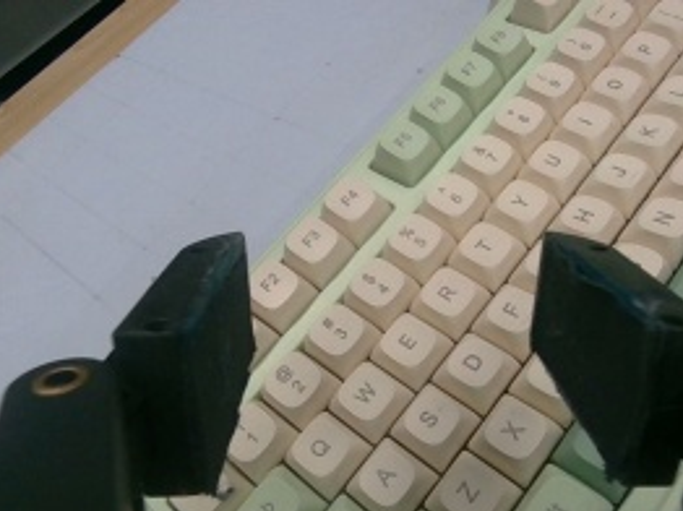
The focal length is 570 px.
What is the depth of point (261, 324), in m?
0.173
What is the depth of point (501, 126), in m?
0.186
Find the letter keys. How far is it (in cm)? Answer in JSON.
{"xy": [491, 235], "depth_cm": 17.0}
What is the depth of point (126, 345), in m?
0.077
